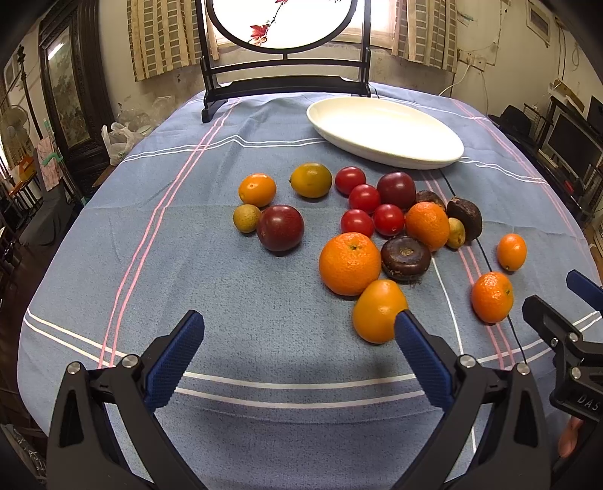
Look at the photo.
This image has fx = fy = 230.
is the camera less than 4 inches away from the point at x=270, y=271
A. No B. Yes
A
Check: the point at x=154, y=319 nearer than 3 inches to camera?
A. No B. Yes
A
Which sits in front relative to the camera, the point at x=396, y=62 or the point at x=151, y=254?
A. the point at x=151, y=254 B. the point at x=396, y=62
A
Out of the point at x=209, y=176 and the point at x=223, y=328, which one is the farther away?
A. the point at x=209, y=176 B. the point at x=223, y=328
A
